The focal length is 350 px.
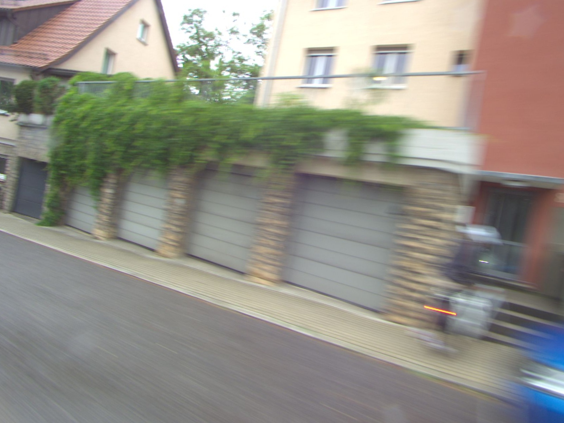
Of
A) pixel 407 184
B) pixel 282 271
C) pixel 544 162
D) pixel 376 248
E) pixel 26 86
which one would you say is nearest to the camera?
pixel 407 184

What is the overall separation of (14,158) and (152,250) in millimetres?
8327

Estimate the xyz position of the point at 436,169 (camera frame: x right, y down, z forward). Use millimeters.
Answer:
(2416, -636, 5350)

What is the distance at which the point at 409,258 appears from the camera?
5443 mm

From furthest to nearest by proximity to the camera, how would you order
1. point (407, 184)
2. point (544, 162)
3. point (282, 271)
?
point (544, 162), point (282, 271), point (407, 184)

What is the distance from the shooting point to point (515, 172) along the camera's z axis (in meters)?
8.12

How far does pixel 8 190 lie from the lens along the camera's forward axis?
571 inches

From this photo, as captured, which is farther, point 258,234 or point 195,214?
point 195,214

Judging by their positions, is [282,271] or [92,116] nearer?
[282,271]

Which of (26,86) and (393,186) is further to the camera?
(26,86)

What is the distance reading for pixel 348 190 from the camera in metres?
5.95

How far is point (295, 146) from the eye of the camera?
6.51m

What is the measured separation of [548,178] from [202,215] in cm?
816

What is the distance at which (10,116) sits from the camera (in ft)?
47.7

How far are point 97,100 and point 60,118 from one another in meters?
1.58

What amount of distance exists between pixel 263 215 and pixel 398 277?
293cm

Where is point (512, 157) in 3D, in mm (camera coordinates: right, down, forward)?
(5587, -1274, 8188)

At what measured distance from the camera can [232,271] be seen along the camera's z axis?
7.86 meters

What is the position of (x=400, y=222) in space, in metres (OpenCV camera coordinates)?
(2.06, 0.19, 5.92)

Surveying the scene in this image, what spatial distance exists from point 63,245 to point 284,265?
223 inches

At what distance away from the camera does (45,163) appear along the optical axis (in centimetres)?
1280

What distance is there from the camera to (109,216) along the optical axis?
398 inches

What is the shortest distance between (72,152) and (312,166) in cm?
816
